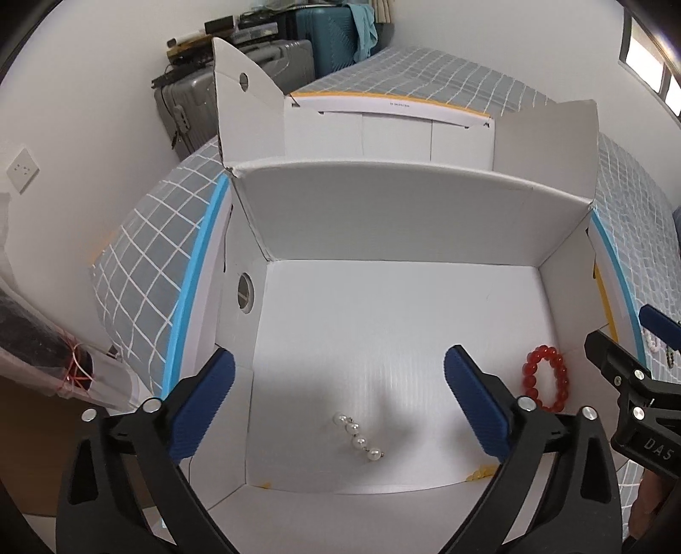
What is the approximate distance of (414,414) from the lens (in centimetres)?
19.5

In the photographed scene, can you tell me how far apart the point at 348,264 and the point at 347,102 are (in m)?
0.258

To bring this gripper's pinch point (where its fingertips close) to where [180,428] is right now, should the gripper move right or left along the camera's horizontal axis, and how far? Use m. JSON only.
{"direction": "left", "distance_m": 0.048}

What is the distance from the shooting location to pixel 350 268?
262mm

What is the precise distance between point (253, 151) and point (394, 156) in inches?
9.19

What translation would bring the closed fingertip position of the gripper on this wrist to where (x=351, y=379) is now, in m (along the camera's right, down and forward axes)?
(0.012, 0.050, 0.081)

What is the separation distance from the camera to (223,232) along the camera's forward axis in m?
0.160

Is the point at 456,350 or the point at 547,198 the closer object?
the point at 456,350

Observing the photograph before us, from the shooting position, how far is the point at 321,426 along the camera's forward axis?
0.193 m

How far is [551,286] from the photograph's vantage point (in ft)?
0.770

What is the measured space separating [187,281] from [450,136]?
410 millimetres

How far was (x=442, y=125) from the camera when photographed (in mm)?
338

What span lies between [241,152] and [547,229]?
29.7cm

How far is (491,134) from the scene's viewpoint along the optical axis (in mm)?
336

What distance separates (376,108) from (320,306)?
30.3 cm

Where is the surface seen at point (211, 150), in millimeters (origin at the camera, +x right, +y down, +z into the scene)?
(-225, -230, 386)

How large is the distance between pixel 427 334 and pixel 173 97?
716 mm

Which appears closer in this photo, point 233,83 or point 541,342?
point 233,83

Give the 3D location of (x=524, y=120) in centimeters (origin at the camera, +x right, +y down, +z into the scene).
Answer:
(26.4, -22.6, 24.8)

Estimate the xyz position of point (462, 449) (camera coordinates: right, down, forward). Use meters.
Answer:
(0.110, 0.149, 0.176)

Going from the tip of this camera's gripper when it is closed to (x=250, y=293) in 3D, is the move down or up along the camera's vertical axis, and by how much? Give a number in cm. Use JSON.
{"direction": "up", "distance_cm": 2.3}

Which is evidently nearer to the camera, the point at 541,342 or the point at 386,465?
the point at 386,465

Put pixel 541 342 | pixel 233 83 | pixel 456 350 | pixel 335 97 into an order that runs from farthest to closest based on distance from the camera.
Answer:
1. pixel 335 97
2. pixel 541 342
3. pixel 233 83
4. pixel 456 350

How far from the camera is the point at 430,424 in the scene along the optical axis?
189 millimetres

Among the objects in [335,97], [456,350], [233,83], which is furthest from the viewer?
[335,97]

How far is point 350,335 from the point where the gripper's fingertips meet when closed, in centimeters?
10.1

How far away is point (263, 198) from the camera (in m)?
0.188
